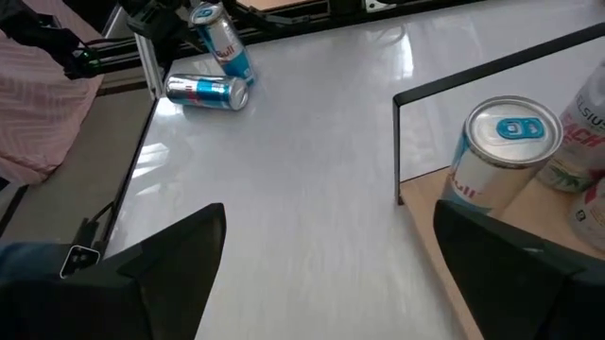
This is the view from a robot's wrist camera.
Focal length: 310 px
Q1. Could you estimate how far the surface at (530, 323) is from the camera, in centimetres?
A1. It's about 6.8 centimetres away.

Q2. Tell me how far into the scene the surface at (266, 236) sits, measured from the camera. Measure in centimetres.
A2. 38.8 centimetres or so.

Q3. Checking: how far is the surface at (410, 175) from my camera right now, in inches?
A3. The depth is 14.8 inches.

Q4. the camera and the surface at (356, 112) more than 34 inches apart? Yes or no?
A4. no

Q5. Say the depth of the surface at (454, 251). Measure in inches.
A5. Close to 3.7 inches.

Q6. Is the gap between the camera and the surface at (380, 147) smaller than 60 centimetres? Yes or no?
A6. yes

